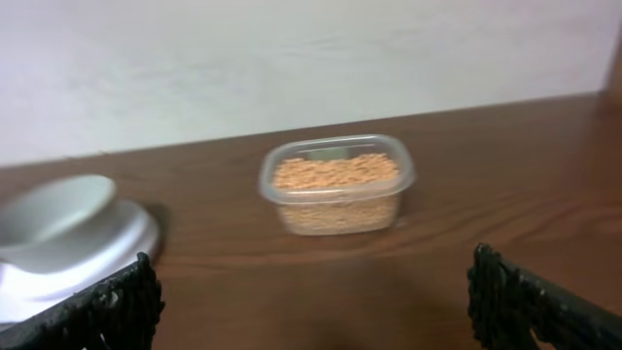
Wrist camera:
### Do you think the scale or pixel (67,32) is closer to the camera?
The scale.

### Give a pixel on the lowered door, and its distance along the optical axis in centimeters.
The camera can't see the lowered door from here.

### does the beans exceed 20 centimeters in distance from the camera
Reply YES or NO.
YES.

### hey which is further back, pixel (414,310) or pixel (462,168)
Pixel (462,168).

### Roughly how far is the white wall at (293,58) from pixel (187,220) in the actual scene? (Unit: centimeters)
About 32.4 centimeters.

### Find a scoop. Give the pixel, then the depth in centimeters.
I can't answer that: there isn't a scoop in the photo.

